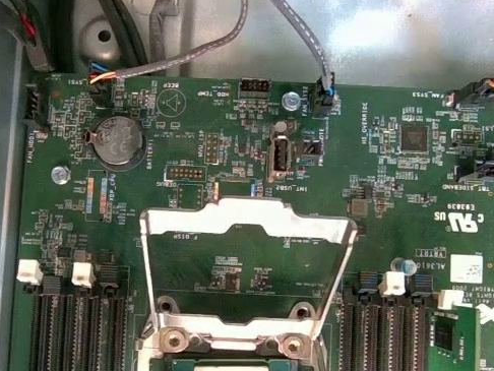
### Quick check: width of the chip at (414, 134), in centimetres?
1.1 centimetres.

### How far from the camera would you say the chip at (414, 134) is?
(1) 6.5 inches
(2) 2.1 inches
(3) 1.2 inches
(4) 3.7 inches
(1) 6.5 inches

